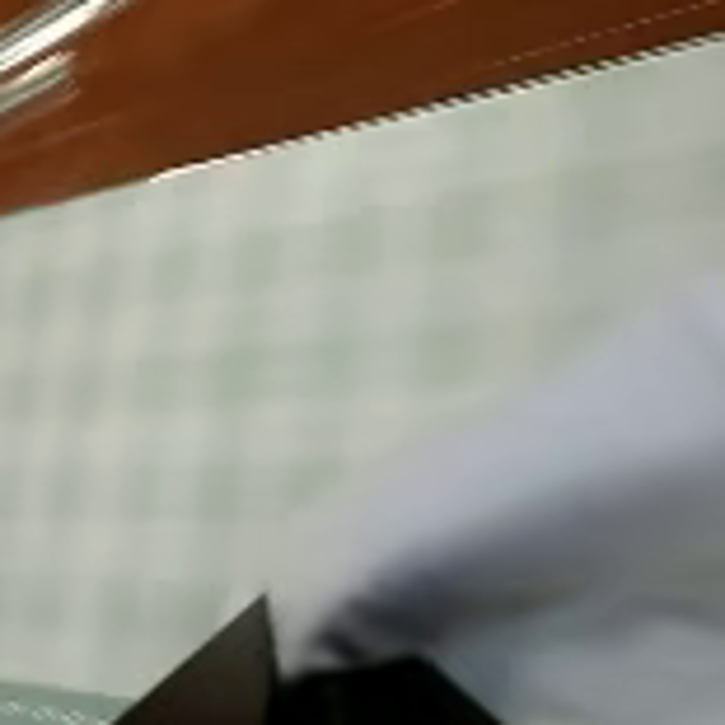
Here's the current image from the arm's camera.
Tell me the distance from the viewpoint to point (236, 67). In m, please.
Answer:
0.743 metres
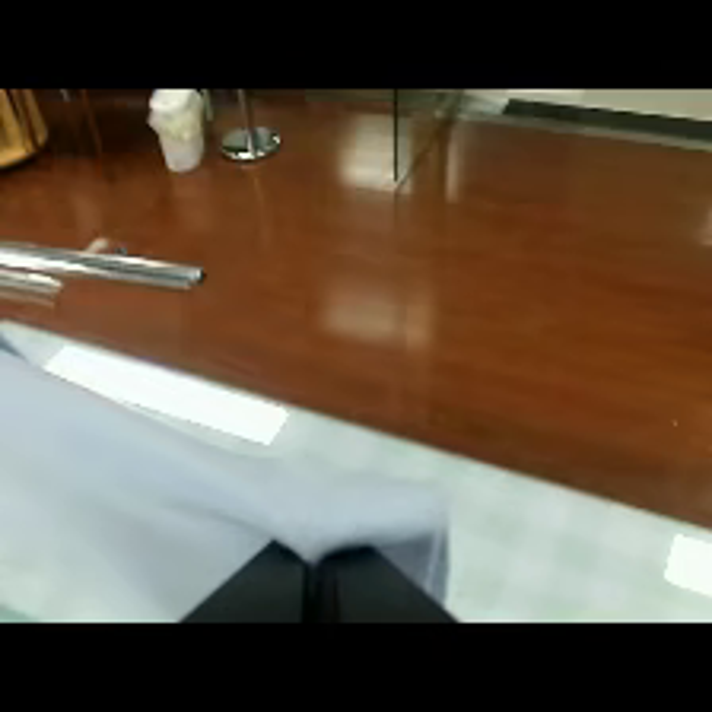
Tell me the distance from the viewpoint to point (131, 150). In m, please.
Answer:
1.354 metres
